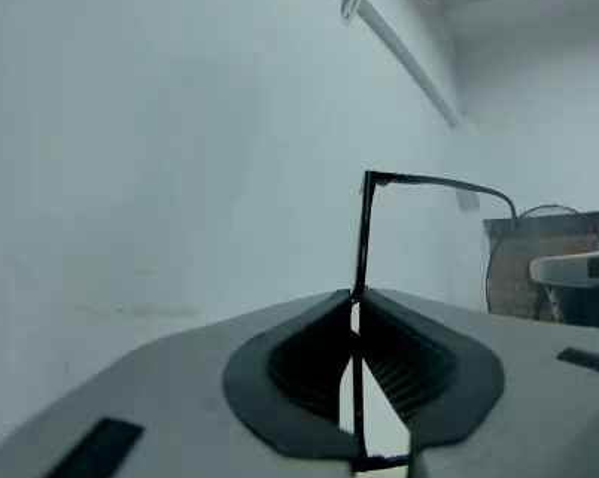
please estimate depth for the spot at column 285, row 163 The depth is 0.514 metres.
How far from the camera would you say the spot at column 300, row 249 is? Close to 0.564 metres.
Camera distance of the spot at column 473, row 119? Around 1.267 metres.
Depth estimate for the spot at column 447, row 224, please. 1.209 metres, roughly.
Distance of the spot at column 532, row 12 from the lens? Depth: 0.580 metres.
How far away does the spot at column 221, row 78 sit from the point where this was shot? 0.394 metres.
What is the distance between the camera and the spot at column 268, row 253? Close to 0.514 metres.
